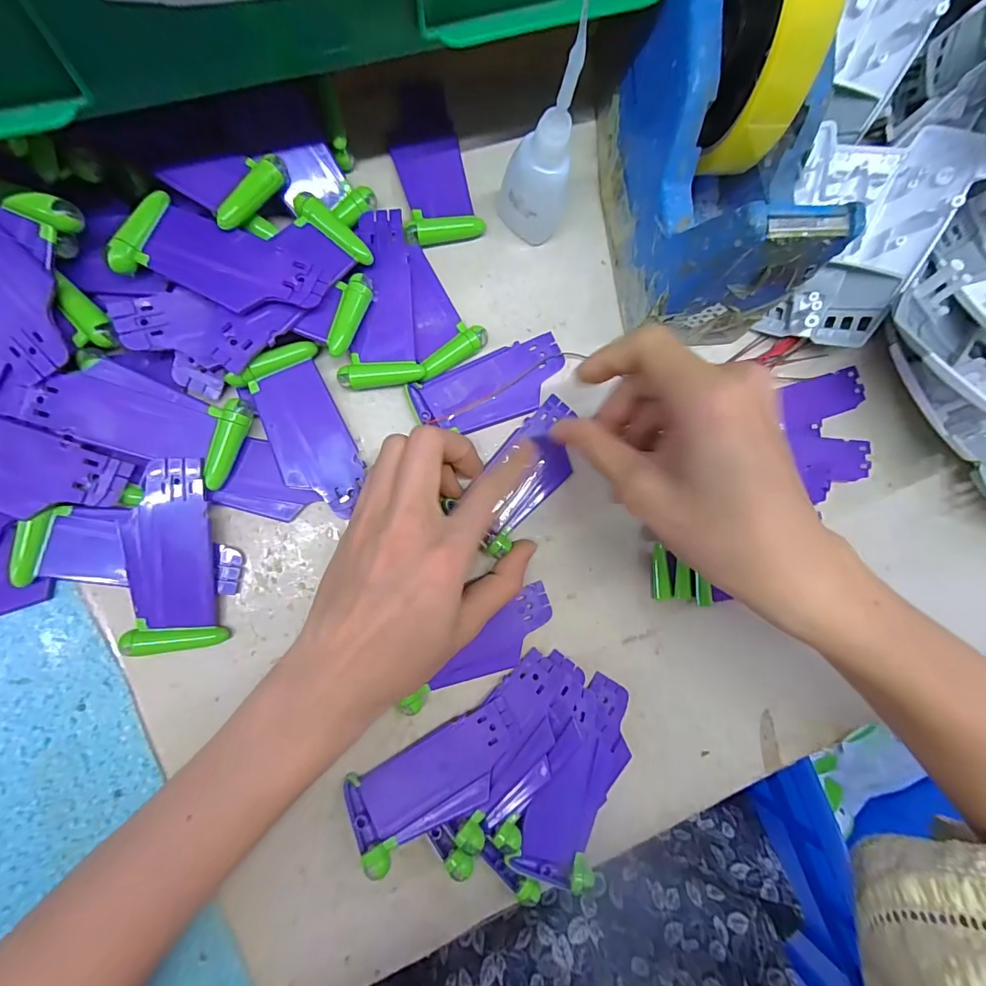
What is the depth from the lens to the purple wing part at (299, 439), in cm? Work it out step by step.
Edge pixels: (281, 369), (346, 519)
Physical size across the view ≈ 8.1 cm
Size in pixels = sqrt((346 - 281)^2 + (519 - 369)^2) = 163 px
Focal length ≈ 450 px
Distance = focal length * physical size / size in pixels = 450 * 8.1 / 163 = 22.4 cm
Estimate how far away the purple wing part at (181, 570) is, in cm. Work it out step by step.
Edge pixels: (152, 462), (178, 650)
Physical size across the view ≈ 8.9 cm
Size in pixels = sqrt((178 - 152)^2 + (650 - 462)^2) = 190 px
Distance = focal length * physical size / size in pixels = 450 * 8.9 / 190 = 21.1 cm
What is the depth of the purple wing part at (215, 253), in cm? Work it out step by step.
Edge pixels: (116, 231), (333, 283)
Physical size across the view ≈ 10.3 cm
Size in pixels = sqrt((333 - 116)^2 + (283 - 231)^2) = 223 px
Distance = focal length * physical size / size in pixels = 450 * 10.3 / 223 = 20.8 cm
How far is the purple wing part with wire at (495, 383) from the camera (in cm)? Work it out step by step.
Edge pixels: (418, 419), (564, 359)
Physical size across the view ≈ 8.8 cm
Size in pixels = sqrt((564 - 418)^2 + (419 - 359)^2) = 158 px
Distance = focal length * physical size / size in pixels = 450 * 8.8 / 158 = 25.1 cm
